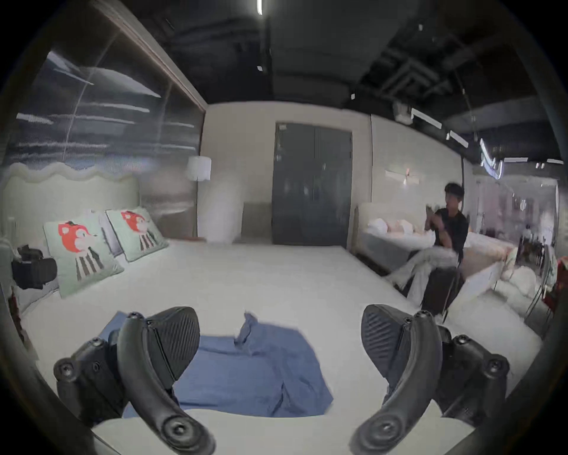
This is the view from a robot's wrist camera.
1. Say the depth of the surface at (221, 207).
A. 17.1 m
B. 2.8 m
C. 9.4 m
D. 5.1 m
B. 2.8 m
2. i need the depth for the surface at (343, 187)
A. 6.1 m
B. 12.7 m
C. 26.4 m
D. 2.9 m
D. 2.9 m
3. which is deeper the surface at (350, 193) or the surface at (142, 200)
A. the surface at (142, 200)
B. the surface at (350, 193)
B. the surface at (350, 193)
